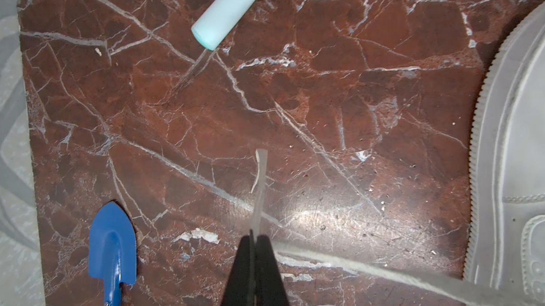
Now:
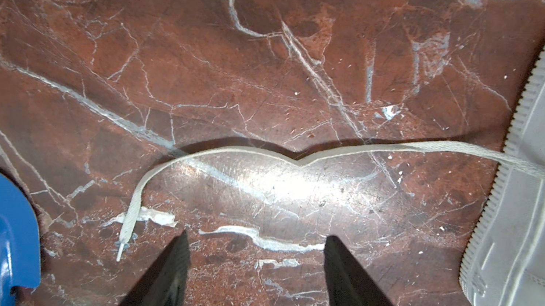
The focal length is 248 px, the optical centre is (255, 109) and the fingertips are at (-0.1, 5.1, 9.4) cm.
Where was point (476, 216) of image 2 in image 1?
[464, 241]
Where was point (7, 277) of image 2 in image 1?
[117, 275]
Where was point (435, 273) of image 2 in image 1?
[439, 296]
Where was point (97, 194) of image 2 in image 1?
[169, 219]
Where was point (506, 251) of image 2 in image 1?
[485, 272]
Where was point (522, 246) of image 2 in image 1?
[493, 266]
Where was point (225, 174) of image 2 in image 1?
[249, 205]
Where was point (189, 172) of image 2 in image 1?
[225, 203]
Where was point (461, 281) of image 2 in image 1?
out of view
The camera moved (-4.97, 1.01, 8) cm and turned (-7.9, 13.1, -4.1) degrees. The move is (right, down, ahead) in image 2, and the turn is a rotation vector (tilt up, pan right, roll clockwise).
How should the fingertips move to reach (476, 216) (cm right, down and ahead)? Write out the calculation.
In image 1: (464, 241)
Lens distortion: small
With the camera's turn undone = (464, 241) rotated by (7.9, -13.1, 4.1) degrees = (367, 195)
Parallax in x = 367 - 476 = -109 px
Pixels from centre = 367 - 255 = 112 px
Depth = (focal length * move right - pixels from centre * move ahead) / parallax = (248 * (-4.97) - 112 * 8) / (-109) = (-1232.56 - 896) / (-109) = -2128.56 / (-109) = 19.5 cm
Right of the camera ≈ 17.4 cm
Down from the camera ≈ 7.9 cm
Offset = (right, down, depth) - fingertips = (17.4, 7.9, 19.5) - (-0.1, 5.1, 9.4) = (17.5, 2.8, 10.1) cm
Between the fingers? no
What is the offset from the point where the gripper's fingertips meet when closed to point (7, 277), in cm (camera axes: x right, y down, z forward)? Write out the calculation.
In image 1: (117, 275)
Lens distortion: small, but non-square pixels can throw off triangulation
Estimated depth ≈ 19.0 cm
Right of the camera ≈ -19.2 cm
Down from the camera ≈ 12.1 cm
Offset = (right, down, depth) - fingertips = (-19.2, 12.1, 19.0) - (-0.1, 5.1, 9.4) = (-19.1, 7.0, 9.6) cm
Between the fingers? no
